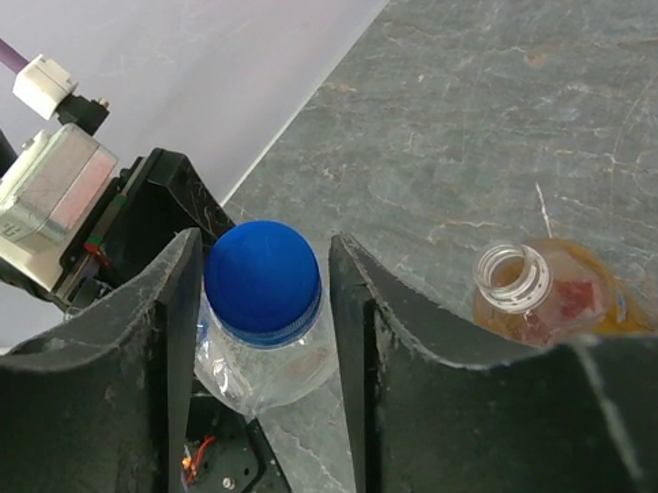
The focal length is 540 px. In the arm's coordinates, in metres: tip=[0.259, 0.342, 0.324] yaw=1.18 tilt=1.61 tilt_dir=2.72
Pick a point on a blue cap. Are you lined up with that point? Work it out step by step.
Blue cap: at (262, 267)
Spot straight below the gripper: (601, 463)
Gap right in the image ≈ 0.006 m (measured parallel to the ground, though from here the point appears left of the landing spot)
Gap up in the image ≈ -0.014 m (measured parallel to the ground, though from here the point appears above the landing spot)
Image right, in the arm's axes = (cos(yaw), sin(yaw)) = (cos(1.18), sin(1.18)) = (0.381, 0.925)
Image up, in the arm's axes = (-sin(yaw), cos(yaw)) = (-0.925, 0.381)
Move = gap right × image right + gap up × image up = 0.006 × (0.381, 0.925) + (-0.014) × (-0.925, 0.381) = (0.015, 0.000) m
New position = tip + move = (0.259, 0.342) + (0.015, 0.000) = (0.274, 0.342) m
Length of the move = √(0.015² + 0.000²) = 0.015 m
Lined up (within 0.02 m)? 0.015 < 0.02, so yes
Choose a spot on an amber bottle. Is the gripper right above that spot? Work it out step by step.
Amber bottle: at (542, 290)
Spot straight below the gripper: (601, 463)
Gap right in the image ≈ 0.038 m (measured parallel to the ground, though from here the point appears left of the landing spot)
Gap up in the image ≈ 0.031 m
Image right, in the arm's axes = (cos(yaw), sin(yaw)) = (cos(1.18), sin(1.18)) = (0.381, 0.925)
Image up, in the arm's axes = (-sin(yaw), cos(yaw)) = (-0.925, 0.381)
Move = gap right × image right + gap up × image up = 0.038 × (0.381, 0.925) + 0.031 × (-0.925, 0.381) = (-0.014, 0.047) m
New position = tip + move = (0.259, 0.342) + (-0.014, 0.047) = (0.245, 0.389) m
Length of the move = √((-0.014)² + 0.047²) = 0.049 m
Lined up (within 0.02 m)? 0.049 ≥ 0.02, so no
